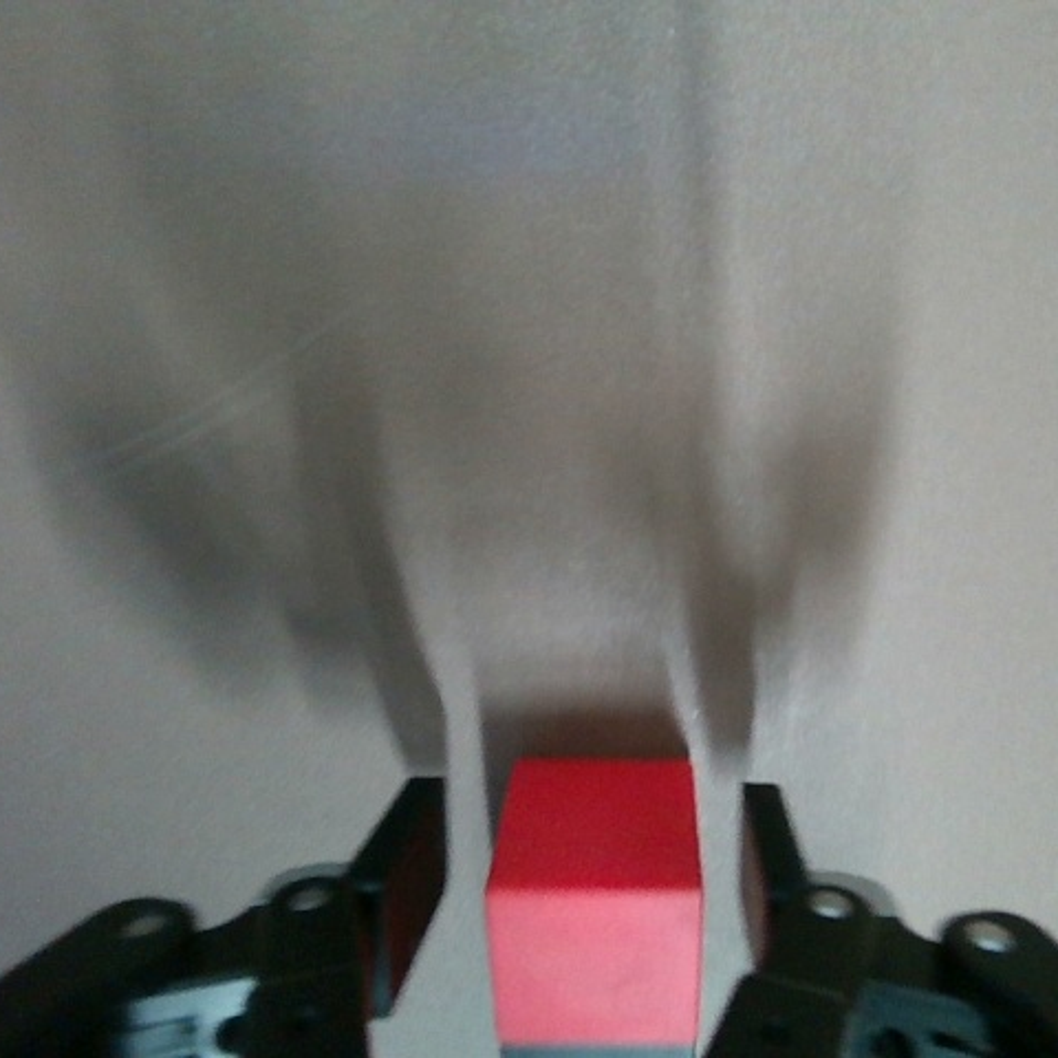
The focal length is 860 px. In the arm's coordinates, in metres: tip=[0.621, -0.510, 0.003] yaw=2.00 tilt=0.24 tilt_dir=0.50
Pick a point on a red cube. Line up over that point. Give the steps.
Red cube: at (598, 915)
Where the gripper would land: (592, 861)
Gap right in the picture ≈ 0.003 m
Gap up in the picture ≈ 0.018 m (measured in the arm's xy plane; from this camera angle, the point appears below the landing spot)
Picture right, in the arm's axes = (cos(yaw), sin(yaw)) = (cos(2.00), sin(2.00)) = (-0.416, 0.909)
Picture up, in the arm's axes = (-sin(yaw), cos(yaw)) = (-0.909, -0.416)
Move = gap right · picture right + gap up · picture up = 0.003 · (-0.416, 0.909) + 0.018 · (-0.909, -0.416) = (-0.018, -0.005) m
New position = tip + move = (0.621, -0.510) + (-0.018, -0.005) = (0.603, -0.515) m
Distance to move = √((-0.018)² + (-0.005)²) = 0.019 m
Already lined up (within 0.02 m)? 0.019 < 0.02, so yes
